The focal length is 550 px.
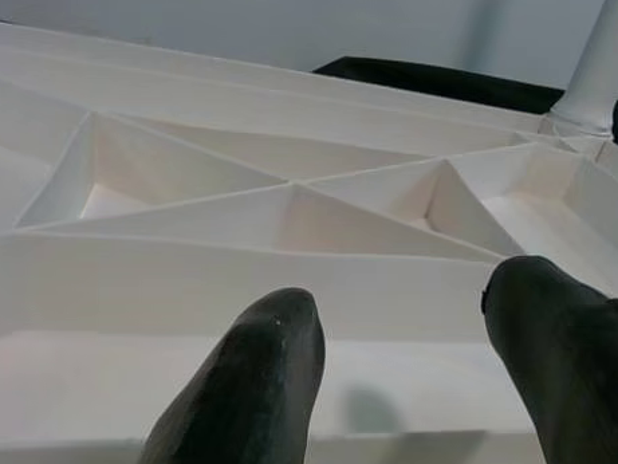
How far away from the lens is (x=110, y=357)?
0.160 metres

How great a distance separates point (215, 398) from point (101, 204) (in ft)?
0.592

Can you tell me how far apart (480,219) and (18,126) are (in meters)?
0.208

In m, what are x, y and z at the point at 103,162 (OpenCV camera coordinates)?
(-0.083, -0.028, 0.232)

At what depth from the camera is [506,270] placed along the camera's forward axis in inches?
3.88

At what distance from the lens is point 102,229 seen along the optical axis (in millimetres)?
155

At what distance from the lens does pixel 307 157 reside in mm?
274

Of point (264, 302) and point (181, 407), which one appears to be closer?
point (181, 407)

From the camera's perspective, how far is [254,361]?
71 millimetres

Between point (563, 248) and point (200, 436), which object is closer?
point (200, 436)

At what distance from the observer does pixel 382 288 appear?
0.165 metres

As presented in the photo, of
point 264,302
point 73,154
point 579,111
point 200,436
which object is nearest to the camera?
point 200,436

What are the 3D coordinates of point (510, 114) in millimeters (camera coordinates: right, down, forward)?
(128, -75, 337)

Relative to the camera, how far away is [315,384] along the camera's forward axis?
0.323ft

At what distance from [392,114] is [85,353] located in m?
0.203

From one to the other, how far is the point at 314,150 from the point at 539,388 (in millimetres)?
205

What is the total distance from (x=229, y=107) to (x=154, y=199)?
80 millimetres

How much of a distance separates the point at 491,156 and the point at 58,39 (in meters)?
0.226

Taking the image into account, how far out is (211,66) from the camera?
11.29 inches

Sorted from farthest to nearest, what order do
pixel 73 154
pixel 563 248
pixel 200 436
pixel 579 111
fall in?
1. pixel 579 111
2. pixel 563 248
3. pixel 73 154
4. pixel 200 436

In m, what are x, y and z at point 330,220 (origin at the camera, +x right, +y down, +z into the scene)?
(0.008, -0.004, 0.196)

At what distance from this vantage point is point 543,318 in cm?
7.8

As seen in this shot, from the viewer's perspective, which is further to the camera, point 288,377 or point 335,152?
point 335,152
